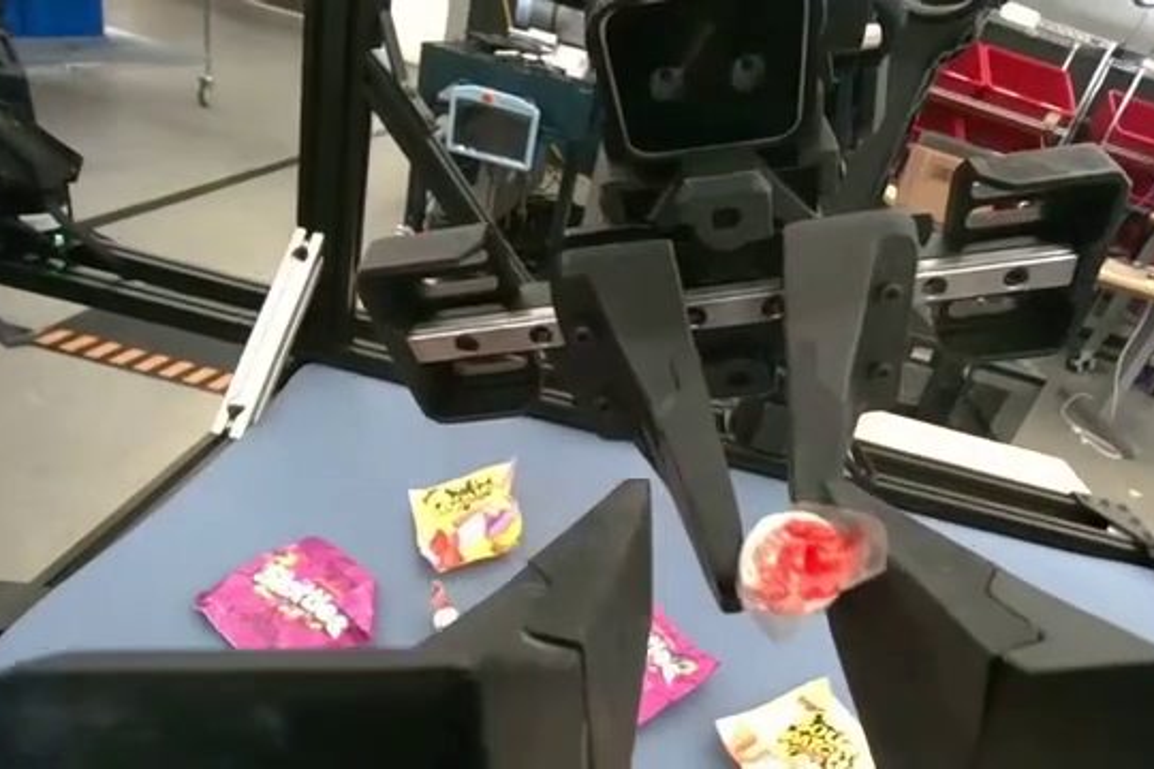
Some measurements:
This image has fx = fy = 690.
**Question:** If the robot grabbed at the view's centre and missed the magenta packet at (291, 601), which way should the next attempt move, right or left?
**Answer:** left

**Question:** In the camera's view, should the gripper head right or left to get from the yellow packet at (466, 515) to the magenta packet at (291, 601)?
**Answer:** left

